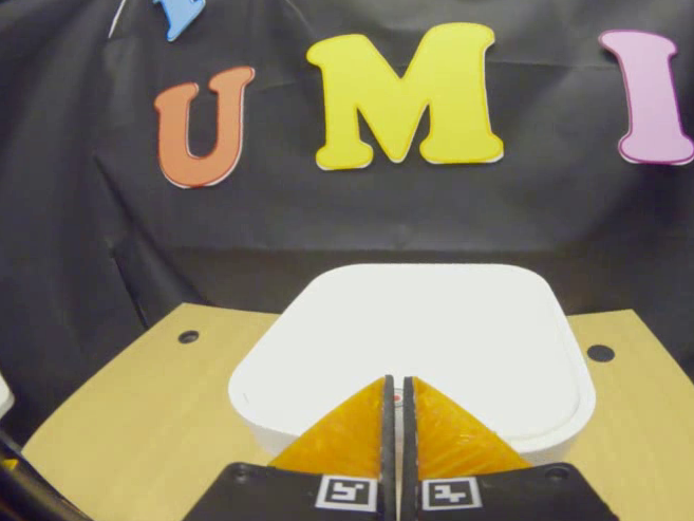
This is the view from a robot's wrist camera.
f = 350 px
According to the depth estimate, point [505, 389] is 18.4 cm from the camera.
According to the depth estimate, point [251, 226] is 74.7 cm from the camera.
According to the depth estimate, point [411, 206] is 62.2 cm from the camera.
